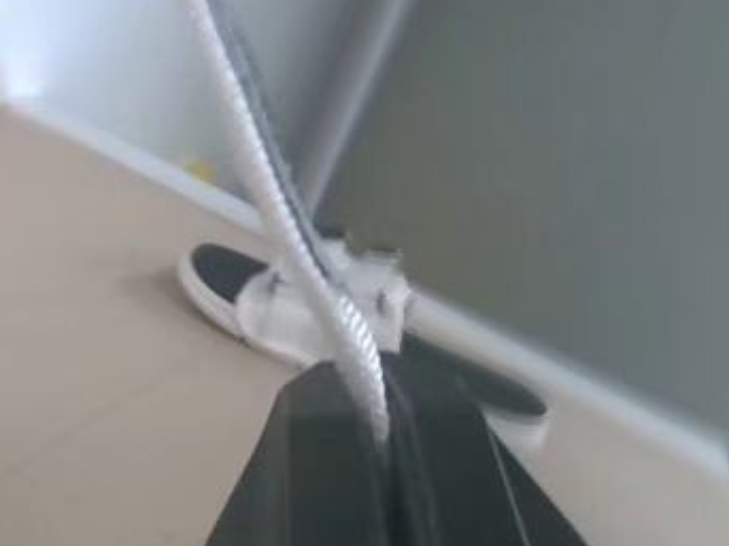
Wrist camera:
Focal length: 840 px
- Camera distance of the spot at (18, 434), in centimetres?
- 33 cm.
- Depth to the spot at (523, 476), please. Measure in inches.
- 3 in.
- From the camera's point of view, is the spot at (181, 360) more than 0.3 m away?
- Yes.
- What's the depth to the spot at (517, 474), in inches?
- 3 in.
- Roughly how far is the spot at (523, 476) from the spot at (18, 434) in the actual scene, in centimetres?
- 30 cm.
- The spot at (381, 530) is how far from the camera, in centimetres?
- 6 cm.
